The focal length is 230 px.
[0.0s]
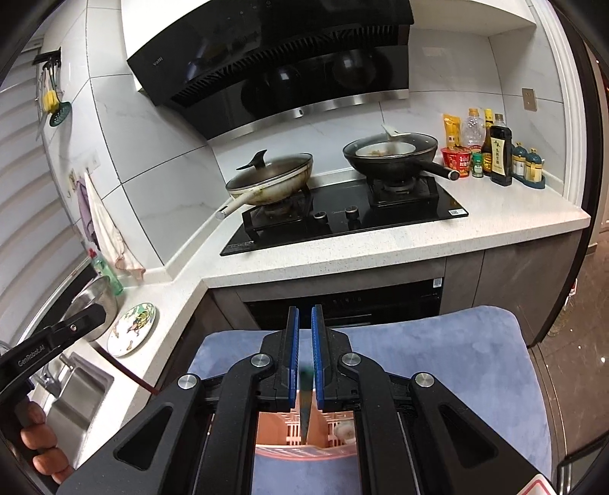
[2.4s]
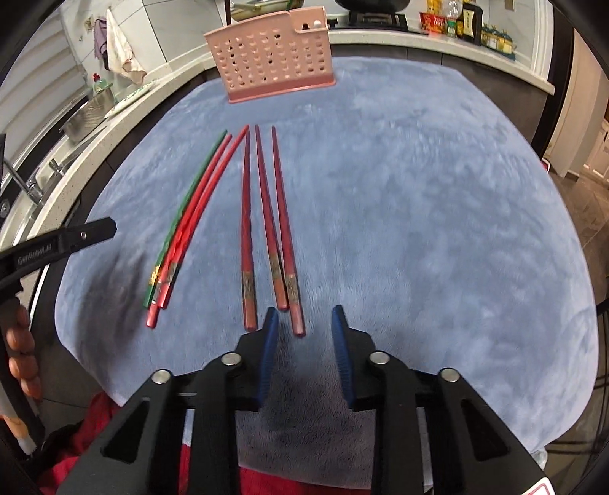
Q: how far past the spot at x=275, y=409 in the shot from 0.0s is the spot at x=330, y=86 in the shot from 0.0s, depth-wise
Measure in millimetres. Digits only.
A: 640
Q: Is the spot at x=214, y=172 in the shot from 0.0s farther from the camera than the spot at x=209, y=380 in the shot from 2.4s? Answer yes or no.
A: yes
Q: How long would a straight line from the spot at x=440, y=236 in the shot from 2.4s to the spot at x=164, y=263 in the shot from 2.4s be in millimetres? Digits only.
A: 224
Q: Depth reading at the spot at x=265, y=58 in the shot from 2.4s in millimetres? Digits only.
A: 260
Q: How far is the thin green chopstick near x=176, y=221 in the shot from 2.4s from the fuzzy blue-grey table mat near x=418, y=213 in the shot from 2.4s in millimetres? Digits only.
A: 215
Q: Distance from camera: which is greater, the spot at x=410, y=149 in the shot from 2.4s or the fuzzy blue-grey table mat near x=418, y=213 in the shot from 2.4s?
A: spot at x=410, y=149 in the shot from 2.4s
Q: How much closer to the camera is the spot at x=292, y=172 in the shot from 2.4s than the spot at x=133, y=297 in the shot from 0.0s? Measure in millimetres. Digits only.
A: 465
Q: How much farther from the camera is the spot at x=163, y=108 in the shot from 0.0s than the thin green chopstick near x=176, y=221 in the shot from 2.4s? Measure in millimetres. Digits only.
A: 457
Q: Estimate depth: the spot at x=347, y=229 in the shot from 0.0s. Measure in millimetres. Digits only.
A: 636
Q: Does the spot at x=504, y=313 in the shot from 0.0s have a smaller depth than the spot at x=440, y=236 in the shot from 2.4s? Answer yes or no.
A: no
